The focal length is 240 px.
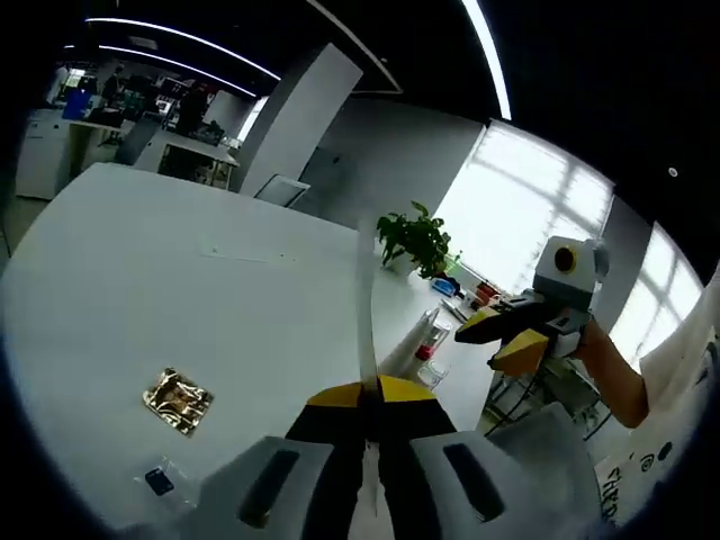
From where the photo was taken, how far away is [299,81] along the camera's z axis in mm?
1986

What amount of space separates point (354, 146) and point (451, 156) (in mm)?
1427

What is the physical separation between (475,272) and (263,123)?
2.947 meters

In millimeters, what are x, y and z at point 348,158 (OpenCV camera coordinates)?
(-246, -1611, 3174)

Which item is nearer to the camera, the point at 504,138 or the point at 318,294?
the point at 318,294

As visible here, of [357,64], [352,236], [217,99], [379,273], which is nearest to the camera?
[379,273]

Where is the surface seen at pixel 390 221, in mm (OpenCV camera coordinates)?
(120, -225, 1087)

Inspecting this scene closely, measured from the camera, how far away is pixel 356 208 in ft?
10.036

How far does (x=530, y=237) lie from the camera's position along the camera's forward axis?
199.9cm

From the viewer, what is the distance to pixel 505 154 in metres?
2.133

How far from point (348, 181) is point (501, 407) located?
3276 mm

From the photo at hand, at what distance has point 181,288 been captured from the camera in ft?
0.946

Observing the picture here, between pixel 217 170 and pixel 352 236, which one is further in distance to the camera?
pixel 217 170

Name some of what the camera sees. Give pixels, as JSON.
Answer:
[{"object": "gold foil packet", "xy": [178, 401]}]

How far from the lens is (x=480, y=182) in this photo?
2.301 meters

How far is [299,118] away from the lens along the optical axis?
2327 millimetres

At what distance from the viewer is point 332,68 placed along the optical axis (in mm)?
2091

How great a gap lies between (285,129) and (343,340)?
271.0cm
